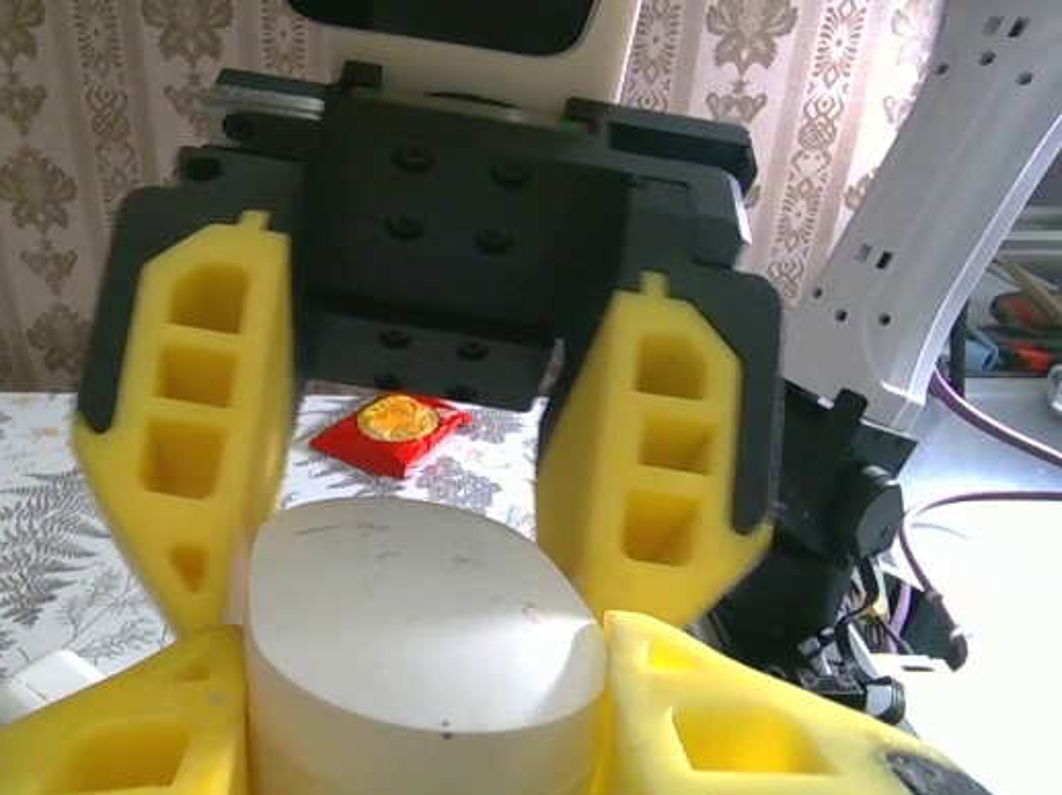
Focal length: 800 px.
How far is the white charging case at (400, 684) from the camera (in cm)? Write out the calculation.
True size ≈ 3.4 cm
Opposite edges: (247, 684), (602, 684)
Apparent size = 602 − 247 = 355 px
Depth = focal length × true size ÷ apparent size = 800 × 3.4 ÷ 355 = 7.7 cm
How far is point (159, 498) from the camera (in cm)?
10.7
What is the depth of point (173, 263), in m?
0.117
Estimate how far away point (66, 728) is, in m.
0.068
